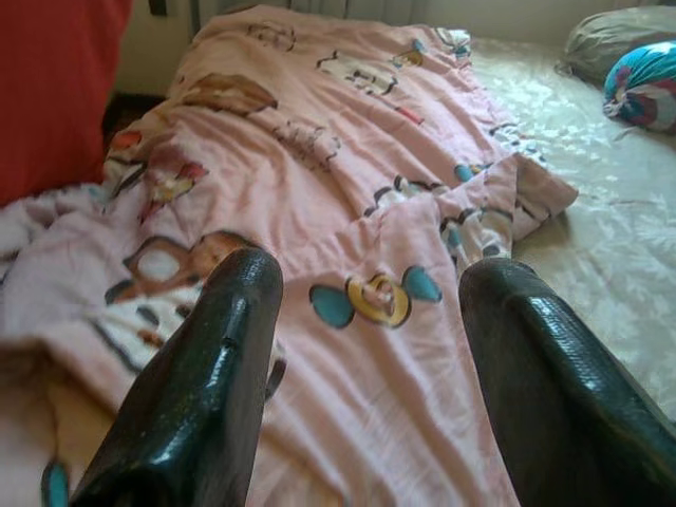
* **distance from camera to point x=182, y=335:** 6.8 cm
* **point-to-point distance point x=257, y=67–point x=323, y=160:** 38.1 cm
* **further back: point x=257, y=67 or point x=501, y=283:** point x=257, y=67
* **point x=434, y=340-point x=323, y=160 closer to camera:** point x=434, y=340
